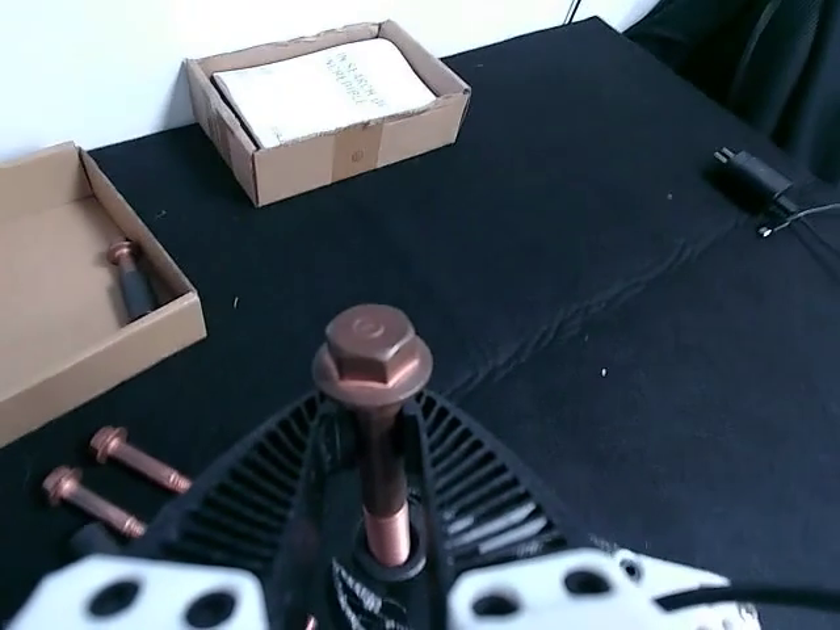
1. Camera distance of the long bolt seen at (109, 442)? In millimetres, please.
Close to 309 millimetres.
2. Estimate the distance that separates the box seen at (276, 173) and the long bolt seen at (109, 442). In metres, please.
I get 0.206 metres.
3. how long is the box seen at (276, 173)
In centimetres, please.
Roughly 20.2 centimetres.
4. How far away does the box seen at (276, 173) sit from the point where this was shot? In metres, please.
About 0.415 metres.
